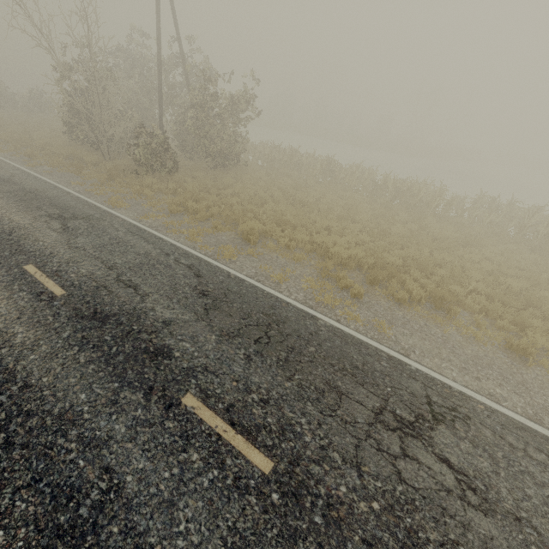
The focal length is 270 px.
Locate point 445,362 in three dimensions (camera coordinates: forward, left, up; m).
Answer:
(6.38, -3.97, -2.04)

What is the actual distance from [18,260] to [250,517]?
8118mm

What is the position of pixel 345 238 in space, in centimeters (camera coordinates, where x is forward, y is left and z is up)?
(1088, -281, 145)

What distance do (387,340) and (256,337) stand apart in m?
3.26

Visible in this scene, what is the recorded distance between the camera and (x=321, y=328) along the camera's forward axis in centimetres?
657

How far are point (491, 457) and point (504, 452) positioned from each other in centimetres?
33

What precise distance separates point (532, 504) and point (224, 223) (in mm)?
11017

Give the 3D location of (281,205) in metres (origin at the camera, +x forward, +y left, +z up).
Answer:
(14.27, -0.38, 3.59)

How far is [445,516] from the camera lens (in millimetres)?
3639

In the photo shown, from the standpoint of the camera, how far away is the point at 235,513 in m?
3.39

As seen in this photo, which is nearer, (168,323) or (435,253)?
(168,323)

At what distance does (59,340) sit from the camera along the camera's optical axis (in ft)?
17.1

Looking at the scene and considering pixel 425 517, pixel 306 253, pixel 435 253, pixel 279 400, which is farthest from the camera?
pixel 435 253

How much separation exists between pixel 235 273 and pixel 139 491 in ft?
18.0

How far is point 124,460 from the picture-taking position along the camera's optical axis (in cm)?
372

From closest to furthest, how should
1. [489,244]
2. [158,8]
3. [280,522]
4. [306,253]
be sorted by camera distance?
[280,522], [306,253], [489,244], [158,8]

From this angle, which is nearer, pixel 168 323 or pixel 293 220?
pixel 168 323

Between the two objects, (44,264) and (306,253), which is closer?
(44,264)

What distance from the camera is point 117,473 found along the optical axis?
3588mm

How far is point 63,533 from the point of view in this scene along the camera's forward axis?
309 centimetres

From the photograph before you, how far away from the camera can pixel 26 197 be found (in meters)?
10.6
